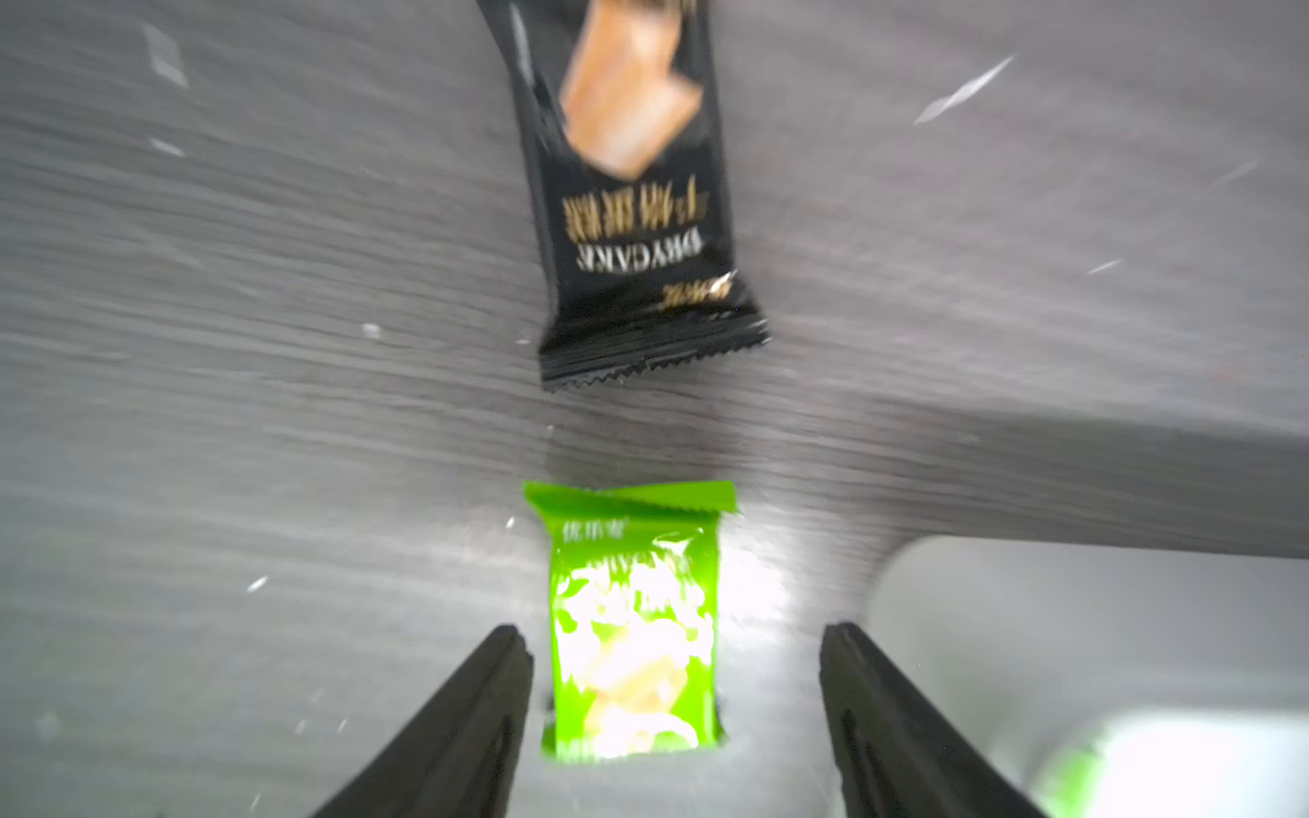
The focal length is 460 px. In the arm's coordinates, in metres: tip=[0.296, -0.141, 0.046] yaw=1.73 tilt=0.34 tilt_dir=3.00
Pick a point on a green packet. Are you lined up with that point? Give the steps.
Green packet: pixel (635, 624)
Where the gripper would land: (651, 591)
Offset right in the picture ≈ -0.004 m
Offset up in the picture ≈ -0.008 m
Picture right, in the arm's axes = (cos(yaw), sin(yaw)) = (cos(1.73), sin(1.73)) = (-0.159, 0.987)
Picture up, in the arm's axes = (-sin(yaw), cos(yaw)) = (-0.987, -0.159)
Move = offset right · picture right + offset up · picture up = -0.004 · (-0.159, 0.987) + (-0.008) · (-0.987, -0.159) = (0.009, -0.003) m
Target = tip + move = (0.296, -0.141) + (0.009, -0.003) = (0.305, -0.144) m
Distance to move = √(0.009² + (-0.003)²) = 0.009 m
Lined up (within 0.02 m)? 0.009 < 0.02, so yes
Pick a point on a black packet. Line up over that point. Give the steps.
Black packet: pixel (631, 191)
Where the gripper would land: (651, 591)
Offset right in the picture ≈ -0.004 m
Offset up in the picture ≈ 0.092 m
Picture right, in the arm's axes = (cos(yaw), sin(yaw)) = (cos(1.73), sin(1.73)) = (-0.159, 0.987)
Picture up, in the arm's axes = (-sin(yaw), cos(yaw)) = (-0.987, -0.159)
Move = offset right · picture right + offset up · picture up = -0.004 · (-0.159, 0.987) + 0.092 · (-0.987, -0.159) = (-0.090, -0.019) m
Target = tip + move = (0.296, -0.141) + (-0.090, -0.019) = (0.206, -0.160) m
Distance to move = √((-0.090)² + (-0.019)²) = 0.092 m
Lined up already (within 0.02 m)? 0.092 ≥ 0.02, so no
